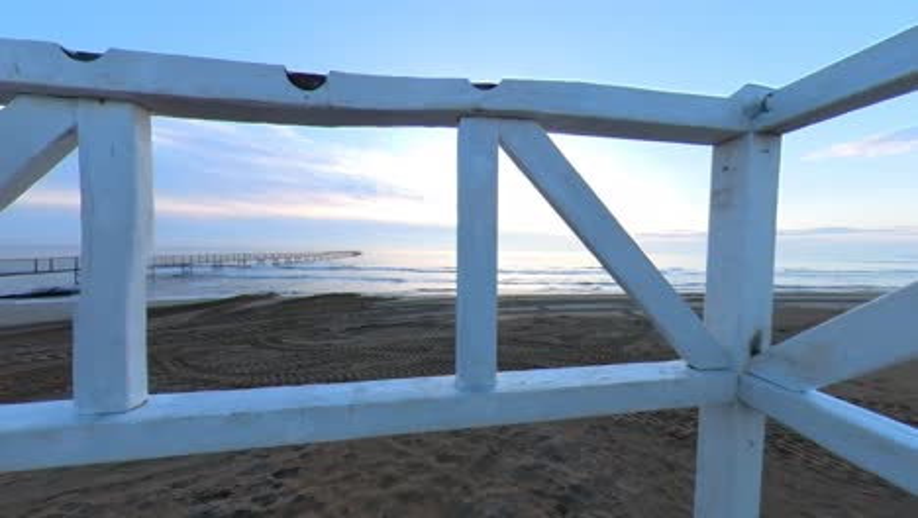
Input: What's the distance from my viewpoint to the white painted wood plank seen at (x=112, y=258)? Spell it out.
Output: Ninety centimetres.
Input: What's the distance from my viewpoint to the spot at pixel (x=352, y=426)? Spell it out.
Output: Ninety-eight centimetres.
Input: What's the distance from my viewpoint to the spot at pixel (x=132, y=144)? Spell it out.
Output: Ninety-one centimetres.
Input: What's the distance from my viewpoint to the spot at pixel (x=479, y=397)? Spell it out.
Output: One hundred three centimetres.
